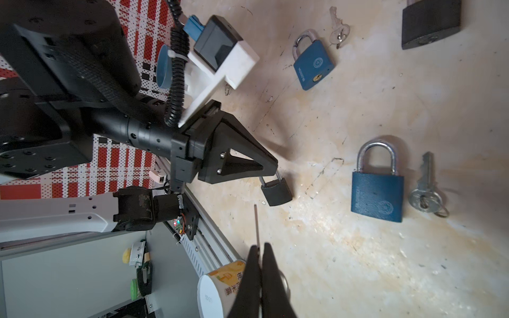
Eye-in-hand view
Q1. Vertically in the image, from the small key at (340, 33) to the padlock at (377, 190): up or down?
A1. down

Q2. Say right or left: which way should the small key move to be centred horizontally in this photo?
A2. left

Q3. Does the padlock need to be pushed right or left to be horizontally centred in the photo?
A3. left

